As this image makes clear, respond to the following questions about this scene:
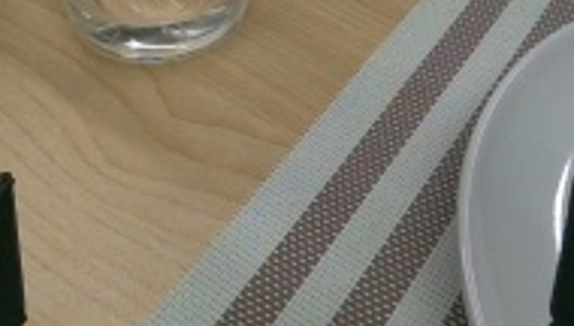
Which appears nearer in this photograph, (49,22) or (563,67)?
(563,67)

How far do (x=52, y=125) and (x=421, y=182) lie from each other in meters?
0.11

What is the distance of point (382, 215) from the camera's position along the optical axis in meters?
0.18

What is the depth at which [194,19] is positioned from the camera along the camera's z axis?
0.20 meters

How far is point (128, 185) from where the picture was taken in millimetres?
185

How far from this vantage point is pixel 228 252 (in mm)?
175

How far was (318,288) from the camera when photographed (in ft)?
0.56

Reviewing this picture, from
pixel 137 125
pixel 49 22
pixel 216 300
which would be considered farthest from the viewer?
pixel 49 22

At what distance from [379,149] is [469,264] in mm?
52

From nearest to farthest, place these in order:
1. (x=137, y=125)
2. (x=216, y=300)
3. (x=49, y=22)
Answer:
(x=216, y=300) → (x=137, y=125) → (x=49, y=22)

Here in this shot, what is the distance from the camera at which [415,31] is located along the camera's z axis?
0.23 metres

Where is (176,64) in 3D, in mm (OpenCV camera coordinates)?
(-36, -32, 212)

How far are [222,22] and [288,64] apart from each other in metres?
0.03

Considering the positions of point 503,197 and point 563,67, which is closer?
point 503,197

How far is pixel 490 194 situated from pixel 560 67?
0.170ft

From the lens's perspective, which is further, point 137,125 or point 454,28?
point 454,28

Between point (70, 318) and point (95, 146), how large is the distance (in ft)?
0.18

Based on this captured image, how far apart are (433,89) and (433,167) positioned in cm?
3.0

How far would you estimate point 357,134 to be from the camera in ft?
0.66

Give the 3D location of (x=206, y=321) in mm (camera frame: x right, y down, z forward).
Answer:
(-20, 40, 163)

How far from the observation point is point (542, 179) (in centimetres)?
18.3

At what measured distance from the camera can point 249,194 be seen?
18.5cm

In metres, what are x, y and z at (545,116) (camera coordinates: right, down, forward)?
(0.072, -0.013, 0.191)
